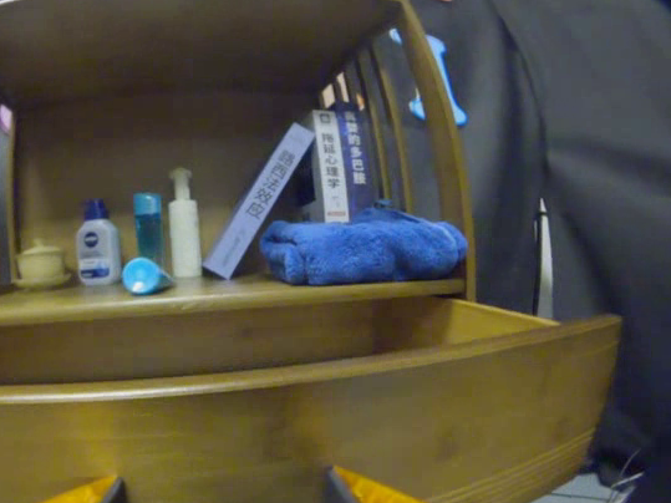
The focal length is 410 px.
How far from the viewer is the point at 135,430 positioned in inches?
4.50

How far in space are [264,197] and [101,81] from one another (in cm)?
34.5

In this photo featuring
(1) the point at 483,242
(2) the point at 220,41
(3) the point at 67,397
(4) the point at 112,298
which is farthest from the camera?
(1) the point at 483,242

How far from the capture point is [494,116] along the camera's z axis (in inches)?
37.11

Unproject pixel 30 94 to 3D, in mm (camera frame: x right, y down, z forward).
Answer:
(-438, -320, 467)

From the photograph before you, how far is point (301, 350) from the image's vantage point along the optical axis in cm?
44.8

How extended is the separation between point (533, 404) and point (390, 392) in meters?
0.099

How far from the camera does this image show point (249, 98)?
26.93 inches

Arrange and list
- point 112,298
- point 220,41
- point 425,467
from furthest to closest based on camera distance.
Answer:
point 220,41 > point 112,298 > point 425,467

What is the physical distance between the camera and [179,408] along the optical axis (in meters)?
0.121

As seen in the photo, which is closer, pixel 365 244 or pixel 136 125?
pixel 365 244

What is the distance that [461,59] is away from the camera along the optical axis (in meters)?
0.921

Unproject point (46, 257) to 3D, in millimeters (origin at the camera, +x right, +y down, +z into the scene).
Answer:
(-387, -7, 457)

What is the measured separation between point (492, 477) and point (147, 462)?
0.177 metres

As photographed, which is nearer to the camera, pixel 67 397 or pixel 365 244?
pixel 67 397

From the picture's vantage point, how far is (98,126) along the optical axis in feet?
1.905

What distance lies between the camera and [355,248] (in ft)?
1.145

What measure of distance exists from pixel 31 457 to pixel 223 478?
0.246 ft

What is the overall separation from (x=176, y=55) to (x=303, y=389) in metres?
0.553

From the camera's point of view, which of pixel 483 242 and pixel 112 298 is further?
pixel 483 242

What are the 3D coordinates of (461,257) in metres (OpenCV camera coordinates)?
(0.120, 0.002, 0.376)

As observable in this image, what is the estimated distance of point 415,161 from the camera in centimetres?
78.4

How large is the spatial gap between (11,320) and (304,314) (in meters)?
0.301
